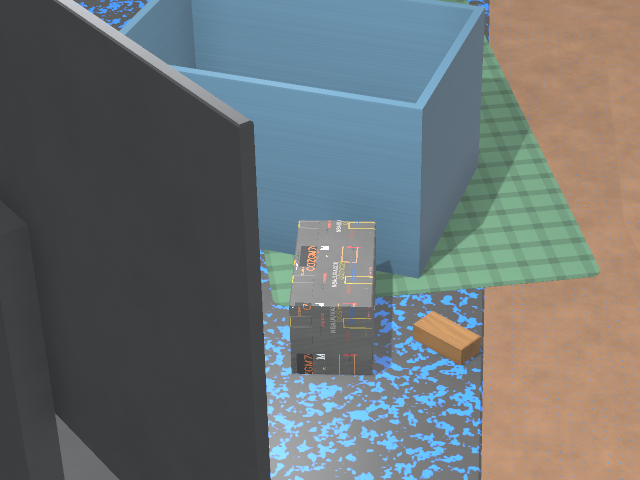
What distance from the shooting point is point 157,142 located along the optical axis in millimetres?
785

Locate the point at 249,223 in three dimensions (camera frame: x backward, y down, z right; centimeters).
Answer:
(-74.3, -0.8, -3.3)

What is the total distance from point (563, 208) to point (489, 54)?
1.030 ft

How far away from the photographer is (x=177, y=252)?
0.811 meters

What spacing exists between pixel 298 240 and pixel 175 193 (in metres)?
0.537

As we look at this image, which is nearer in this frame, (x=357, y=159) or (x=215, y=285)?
(x=215, y=285)

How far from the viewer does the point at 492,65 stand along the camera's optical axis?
1720mm

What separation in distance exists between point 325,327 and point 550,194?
0.344 meters

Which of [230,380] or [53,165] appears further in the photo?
[53,165]

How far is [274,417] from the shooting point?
4.081 feet

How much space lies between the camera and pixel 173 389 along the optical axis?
0.879m

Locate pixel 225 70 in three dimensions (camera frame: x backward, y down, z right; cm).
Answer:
(-158.1, -16.9, -9.4)

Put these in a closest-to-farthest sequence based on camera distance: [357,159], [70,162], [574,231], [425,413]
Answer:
1. [70,162]
2. [425,413]
3. [357,159]
4. [574,231]

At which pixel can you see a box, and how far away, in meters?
(333, 298), 1.254 meters

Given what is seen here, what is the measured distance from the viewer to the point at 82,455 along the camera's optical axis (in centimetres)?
119.6

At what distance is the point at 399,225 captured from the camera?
4.495ft

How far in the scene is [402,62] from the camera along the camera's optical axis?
1506mm

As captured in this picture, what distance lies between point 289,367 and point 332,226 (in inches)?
5.06
